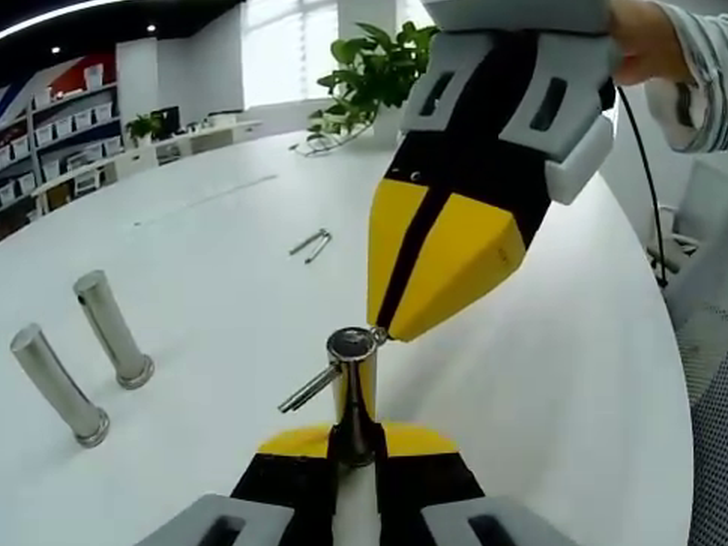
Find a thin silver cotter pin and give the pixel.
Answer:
[306, 393]

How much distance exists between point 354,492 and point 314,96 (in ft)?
11.664

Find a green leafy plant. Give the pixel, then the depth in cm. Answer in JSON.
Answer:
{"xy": [374, 68], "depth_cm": 67.4}

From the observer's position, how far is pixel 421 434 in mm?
89

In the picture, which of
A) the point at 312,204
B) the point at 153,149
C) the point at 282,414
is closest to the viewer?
the point at 282,414

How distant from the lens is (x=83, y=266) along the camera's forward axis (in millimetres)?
258

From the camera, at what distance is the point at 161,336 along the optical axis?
0.171m

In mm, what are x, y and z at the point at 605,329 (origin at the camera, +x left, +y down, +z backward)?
(-172, 37, -175)

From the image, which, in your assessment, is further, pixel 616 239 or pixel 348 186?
pixel 348 186

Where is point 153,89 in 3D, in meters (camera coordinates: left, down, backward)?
(3.311, -3.008, -3.628)

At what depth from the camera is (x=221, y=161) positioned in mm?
727

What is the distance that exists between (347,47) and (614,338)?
848mm

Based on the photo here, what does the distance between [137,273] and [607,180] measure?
2557 millimetres

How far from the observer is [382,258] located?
3.83 inches

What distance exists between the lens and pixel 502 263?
8.1 centimetres

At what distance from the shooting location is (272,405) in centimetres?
13.5

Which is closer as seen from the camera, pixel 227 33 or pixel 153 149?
pixel 153 149

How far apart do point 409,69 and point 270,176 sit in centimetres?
44.8

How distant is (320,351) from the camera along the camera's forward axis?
167 mm
